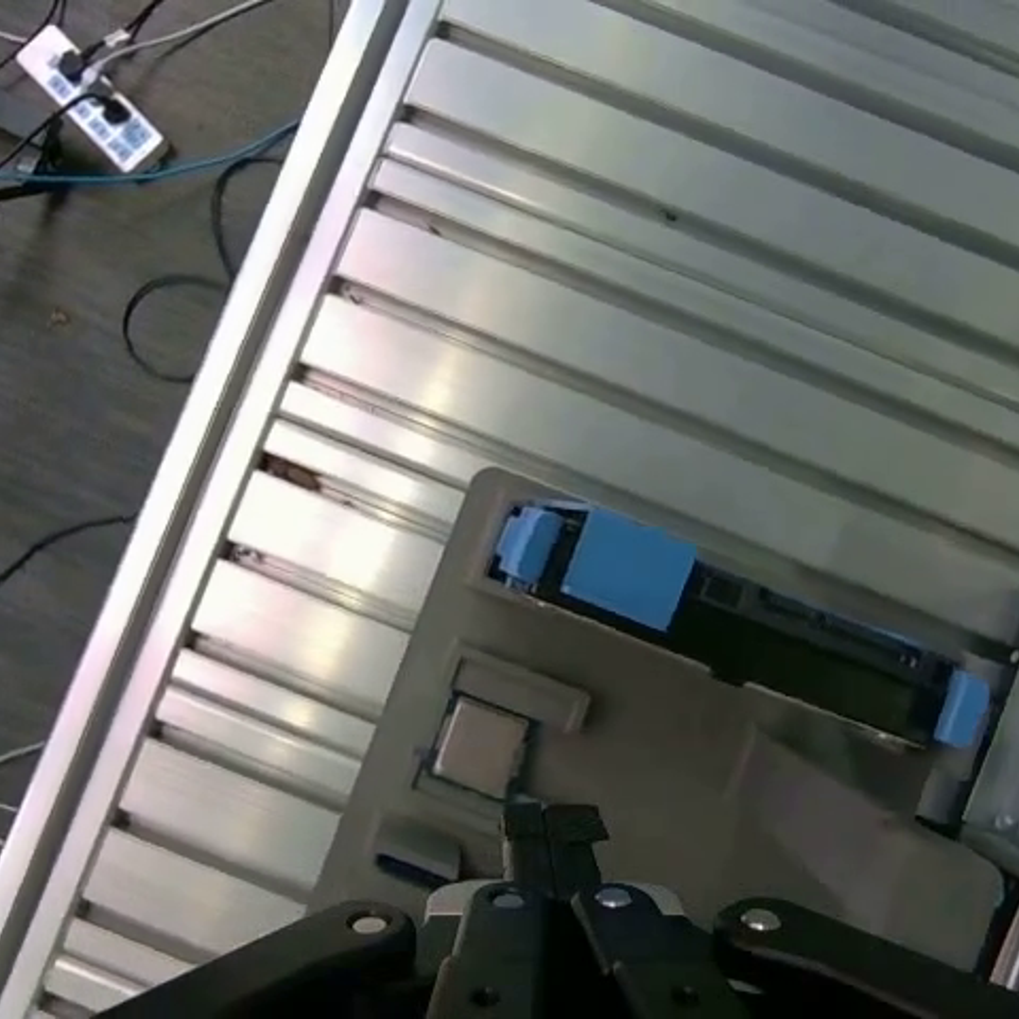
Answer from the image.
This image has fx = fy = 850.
the small square silver chip how wide
Answer in centimeters. Reply in plain English.
=> The small square silver chip: about 3.4cm.
Farther one, the small square silver chip or the power strip? Reply in plain English.
=> The power strip is the more distant one.
If I'm looking through this camera, how far away is the disk? Answer in centimeters. Reply in plain English.
=> Its depth is about 19.6cm.
